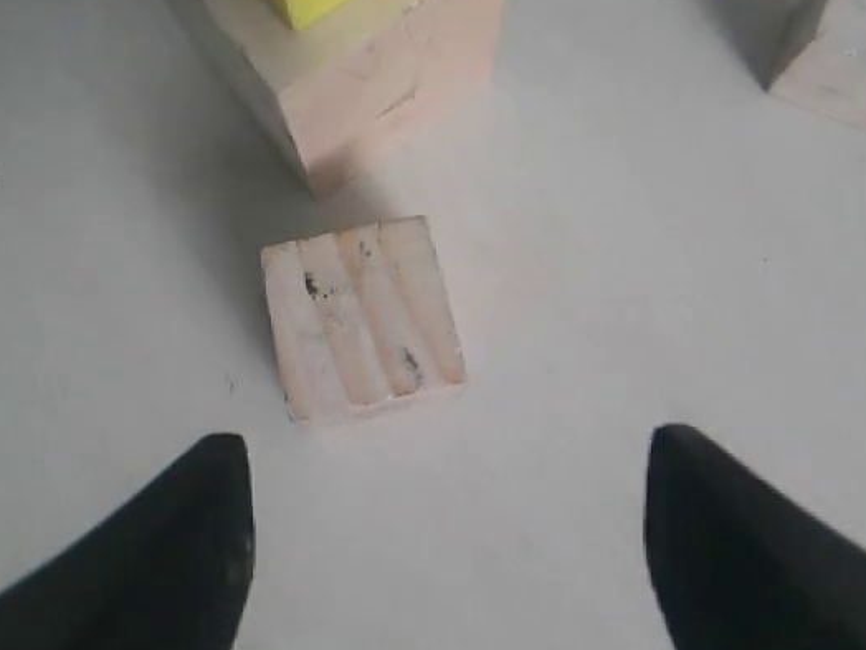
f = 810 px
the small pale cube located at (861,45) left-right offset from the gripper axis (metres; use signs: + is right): 0.136
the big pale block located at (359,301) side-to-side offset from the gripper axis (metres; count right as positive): -0.022
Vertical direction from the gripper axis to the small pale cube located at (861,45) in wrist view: up
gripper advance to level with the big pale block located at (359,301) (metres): 0.108
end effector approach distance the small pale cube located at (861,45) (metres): 0.168
